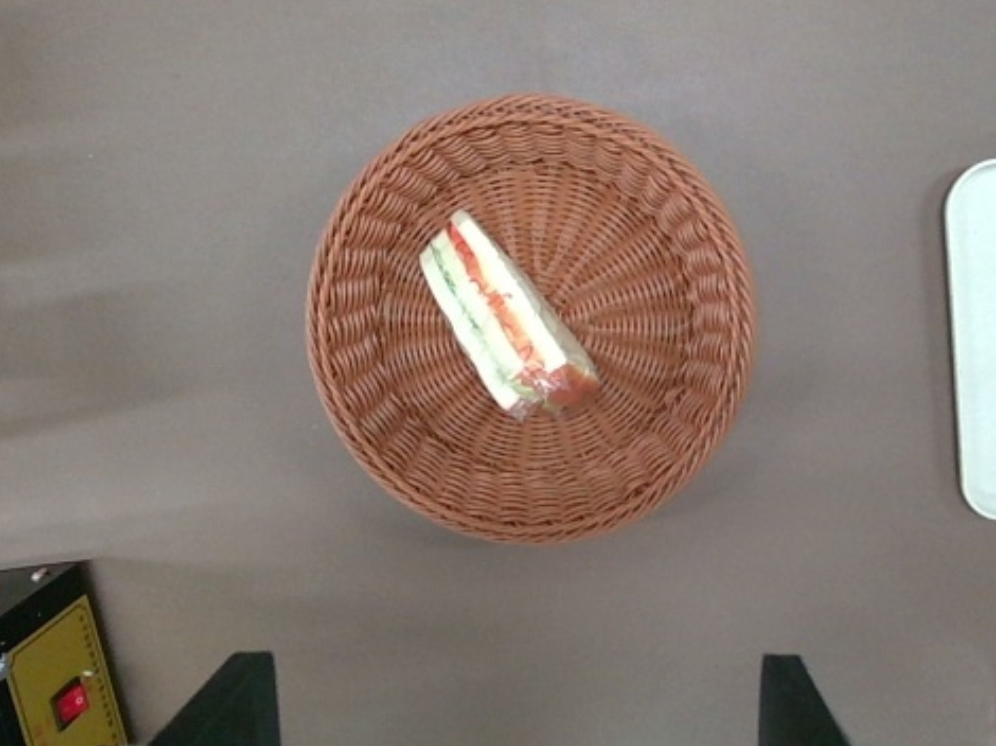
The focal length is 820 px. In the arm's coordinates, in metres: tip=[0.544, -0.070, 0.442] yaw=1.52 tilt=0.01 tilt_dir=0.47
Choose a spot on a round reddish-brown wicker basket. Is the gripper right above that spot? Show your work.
Round reddish-brown wicker basket: at (369, 414)
Going straight down, the gripper lands at: (558, 396)
Error right in the image ~ -0.132 m
Error up in the image ~ -0.025 m
Image right, in the arm's axes = (cos(yaw), sin(yaw)) = (cos(1.52), sin(1.52)) = (0.051, 0.999)
Image up, in the arm's axes = (-sin(yaw), cos(yaw)) = (-0.999, 0.051)
Move = error right * image right + error up * image up = -0.132 * (0.051, 0.999) + (-0.025) * (-0.999, 0.051) = (0.018, -0.133) m
Goal = tip + move = (0.544, -0.070) + (0.018, -0.133) = (0.562, -0.203) m
Length of the move = sqrt(0.018**2 + (-0.133)**2) = 0.134 m
Lined up (within 0.02 m)? 0.134 >= 0.02, so no
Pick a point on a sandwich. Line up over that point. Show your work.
Sandwich: at (507, 316)
Going straight down, the gripper lands at: (558, 396)
Error right in the image ~ -0.030 m
Error up in the image ~ 0.045 m
Image right, in the arm's axes = (cos(yaw), sin(yaw)) = (cos(1.52), sin(1.52)) = (0.051, 0.999)
Image up, in the arm's axes = (-sin(yaw), cos(yaw)) = (-0.999, 0.051)
Move = error right * image right + error up * image up = -0.030 * (0.051, 0.999) + 0.045 * (-0.999, 0.051) = (-0.046, -0.028) m
Goal = tip + move = (0.544, -0.070) + (-0.046, -0.028) = (0.498, -0.098) m
Length of the move = sqrt((-0.046)**2 + (-0.028)**2) = 0.054 m
Lined up to begin with (within 0.02 m)? 0.054 >= 0.02, so no
